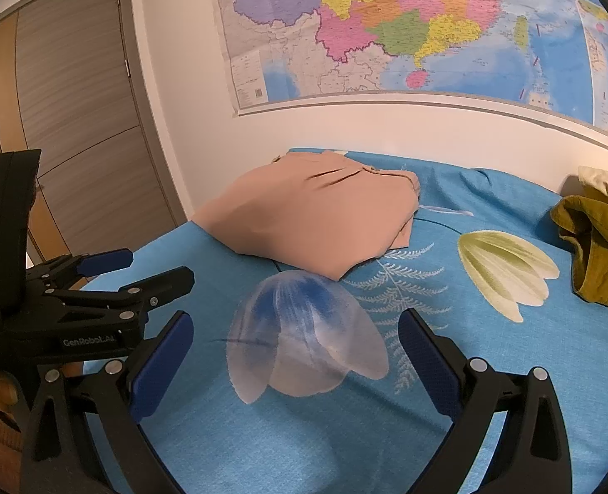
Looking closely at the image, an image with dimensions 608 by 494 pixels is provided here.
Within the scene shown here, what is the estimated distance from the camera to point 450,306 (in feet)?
0.63

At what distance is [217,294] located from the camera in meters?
0.26

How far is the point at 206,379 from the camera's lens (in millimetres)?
176

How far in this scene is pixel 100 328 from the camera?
0.08 meters

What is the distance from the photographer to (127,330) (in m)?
0.09

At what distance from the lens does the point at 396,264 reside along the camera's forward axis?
0.25m

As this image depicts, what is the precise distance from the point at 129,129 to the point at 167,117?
0.20m

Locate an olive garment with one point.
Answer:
(591,250)

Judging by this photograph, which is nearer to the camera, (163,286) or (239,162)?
(163,286)

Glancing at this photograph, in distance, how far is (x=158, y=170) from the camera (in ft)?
3.46

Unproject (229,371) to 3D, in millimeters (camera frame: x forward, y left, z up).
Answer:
(181, 58, -99)

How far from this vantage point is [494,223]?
277mm

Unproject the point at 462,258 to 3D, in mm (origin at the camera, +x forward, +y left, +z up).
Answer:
(235, -170, -13)

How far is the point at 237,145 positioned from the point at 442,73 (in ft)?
1.96

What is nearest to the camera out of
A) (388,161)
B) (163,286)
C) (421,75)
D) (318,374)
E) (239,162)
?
(163,286)

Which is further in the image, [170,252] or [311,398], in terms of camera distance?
[170,252]

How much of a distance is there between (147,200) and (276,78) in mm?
946

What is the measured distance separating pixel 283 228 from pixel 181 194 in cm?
111.4
